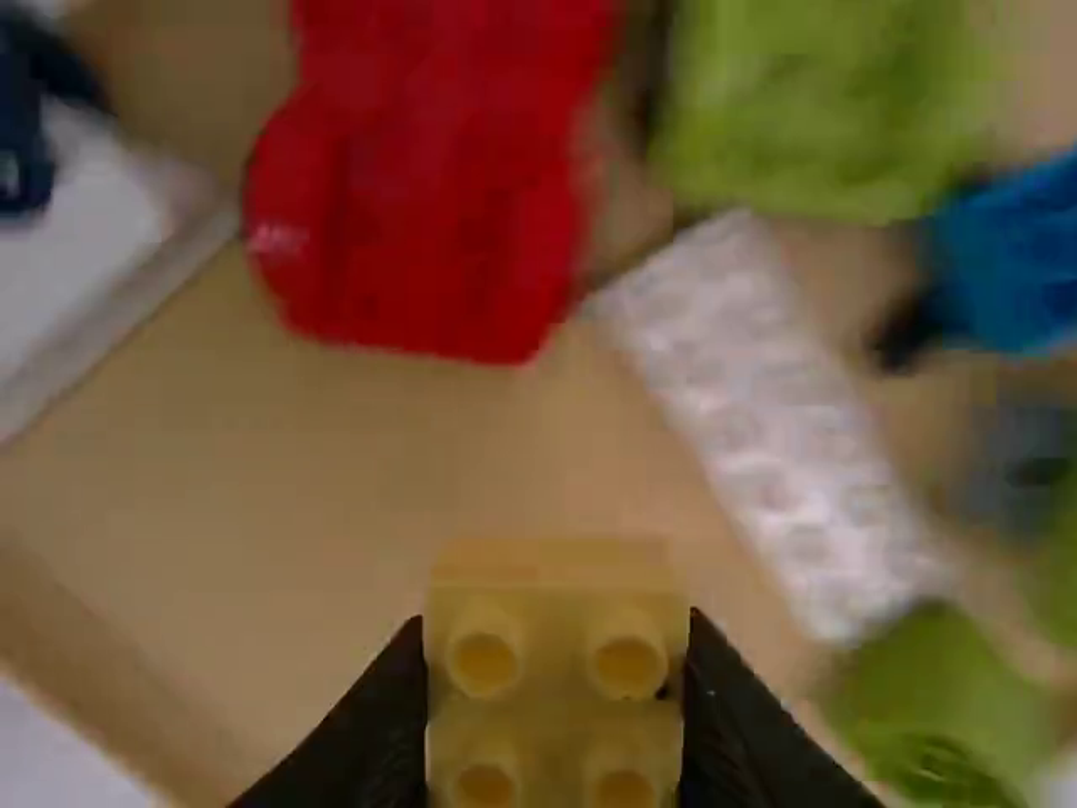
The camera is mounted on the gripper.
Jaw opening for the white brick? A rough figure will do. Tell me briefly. I'd say 4 cm.
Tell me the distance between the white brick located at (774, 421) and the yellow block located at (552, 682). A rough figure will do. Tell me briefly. Estimated: 9 cm.
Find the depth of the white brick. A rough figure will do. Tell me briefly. Roughly 15 cm from the viewpoint.
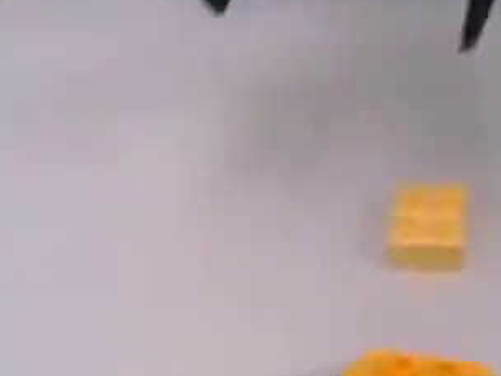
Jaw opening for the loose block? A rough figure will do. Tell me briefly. I'd say 3 cm.
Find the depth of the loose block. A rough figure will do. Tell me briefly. Roughly 28 cm from the viewpoint.
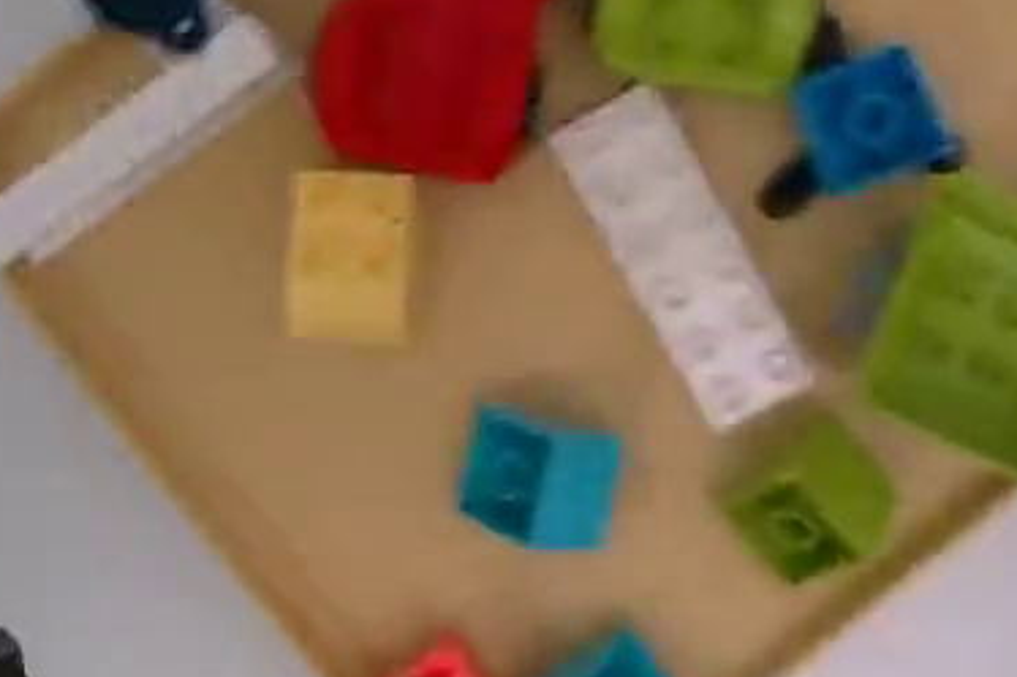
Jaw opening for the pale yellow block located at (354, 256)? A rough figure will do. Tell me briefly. I'd say 4 cm.
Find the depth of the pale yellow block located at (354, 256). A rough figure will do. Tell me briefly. Roughly 29 cm from the viewpoint.
